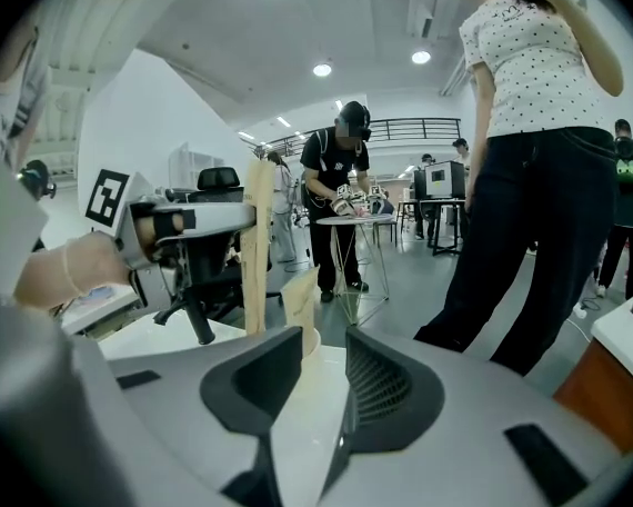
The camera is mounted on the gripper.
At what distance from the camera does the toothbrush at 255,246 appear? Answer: 7.1 inches.
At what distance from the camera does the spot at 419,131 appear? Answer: 160.4 inches.
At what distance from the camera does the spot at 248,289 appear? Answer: 7.2 inches.
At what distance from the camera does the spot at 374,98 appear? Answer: 174.4 inches.
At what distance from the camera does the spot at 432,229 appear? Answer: 90.5 inches.
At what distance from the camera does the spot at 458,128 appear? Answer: 135.4 inches.
